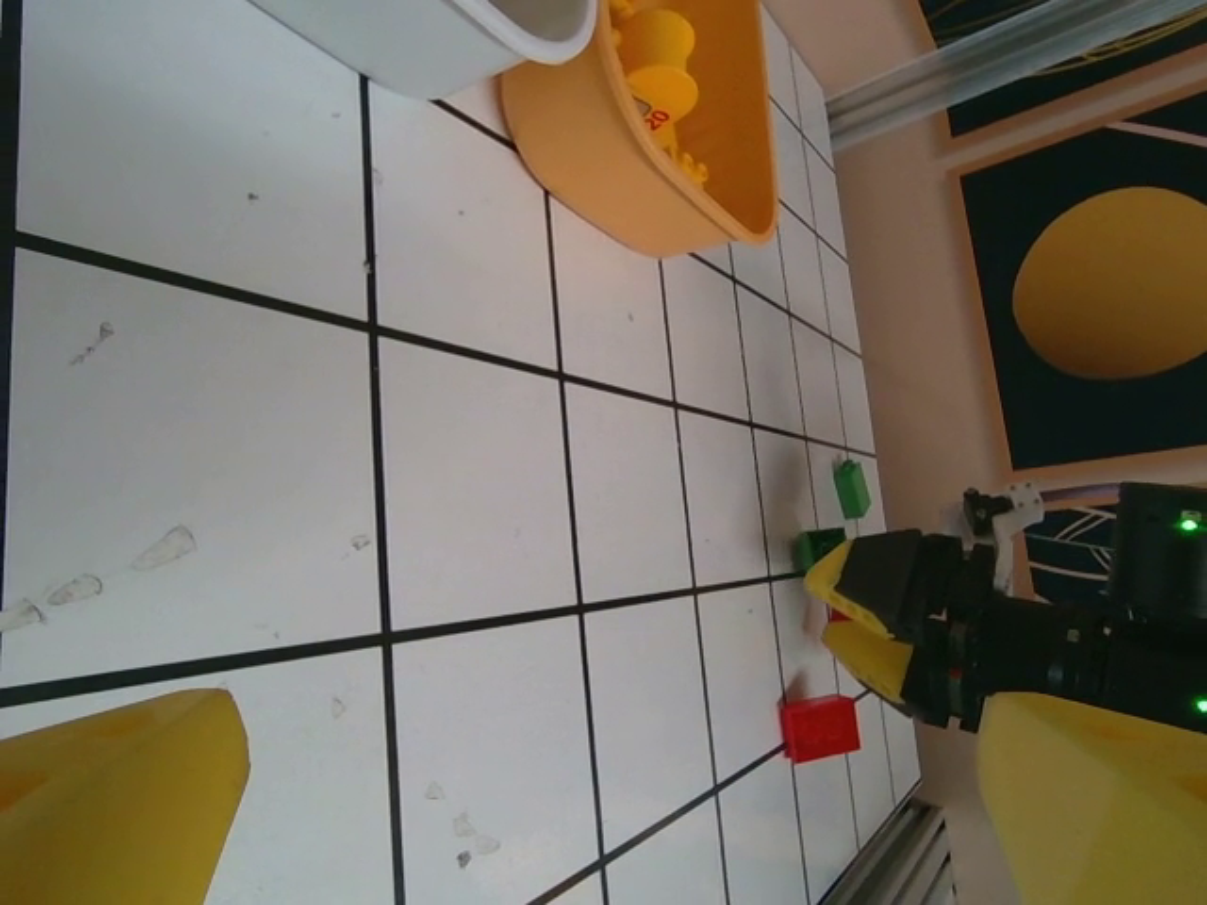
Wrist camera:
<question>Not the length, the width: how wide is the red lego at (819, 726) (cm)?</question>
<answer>~3.6 centimeters</answer>
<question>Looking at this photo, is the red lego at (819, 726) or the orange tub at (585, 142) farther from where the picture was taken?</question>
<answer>the red lego</answer>
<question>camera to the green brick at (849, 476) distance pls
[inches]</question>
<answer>~24.0 inches</answer>
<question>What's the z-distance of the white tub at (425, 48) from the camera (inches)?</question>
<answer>~9.3 inches</answer>
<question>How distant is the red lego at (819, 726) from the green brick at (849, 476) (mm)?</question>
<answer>~226 millimeters</answer>
